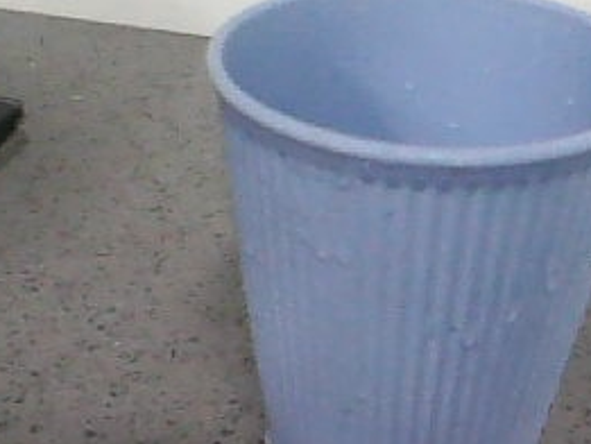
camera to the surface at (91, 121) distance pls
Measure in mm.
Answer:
429 mm.
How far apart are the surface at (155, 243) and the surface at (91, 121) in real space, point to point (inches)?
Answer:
3.7 in.
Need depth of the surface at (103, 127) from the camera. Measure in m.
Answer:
0.424 m.
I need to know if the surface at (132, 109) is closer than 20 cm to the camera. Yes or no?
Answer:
No.
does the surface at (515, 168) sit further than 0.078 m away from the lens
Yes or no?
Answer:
Yes.
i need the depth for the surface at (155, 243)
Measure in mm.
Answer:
353 mm.
